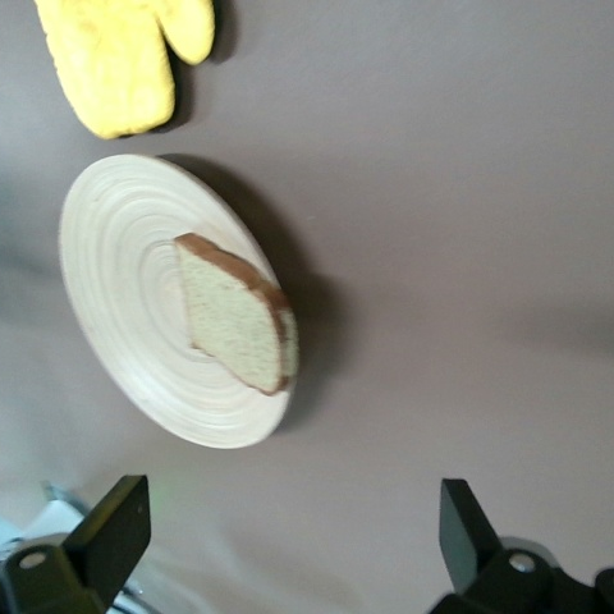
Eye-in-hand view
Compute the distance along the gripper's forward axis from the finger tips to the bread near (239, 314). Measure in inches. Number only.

9.2

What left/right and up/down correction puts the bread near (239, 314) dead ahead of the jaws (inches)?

2.4 to the left, then 1.1 up

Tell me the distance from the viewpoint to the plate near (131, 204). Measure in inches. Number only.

17.0

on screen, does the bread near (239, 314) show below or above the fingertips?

above

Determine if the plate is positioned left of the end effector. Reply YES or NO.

YES

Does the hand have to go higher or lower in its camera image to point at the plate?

up

